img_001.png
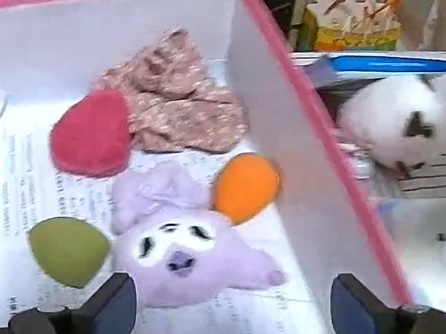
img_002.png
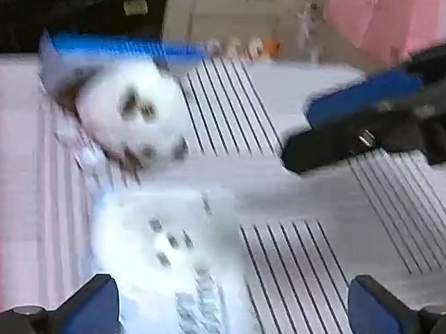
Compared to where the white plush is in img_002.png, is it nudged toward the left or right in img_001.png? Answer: Right.
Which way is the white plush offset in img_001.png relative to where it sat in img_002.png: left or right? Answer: Right.
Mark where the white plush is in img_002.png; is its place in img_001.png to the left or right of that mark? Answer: Right.
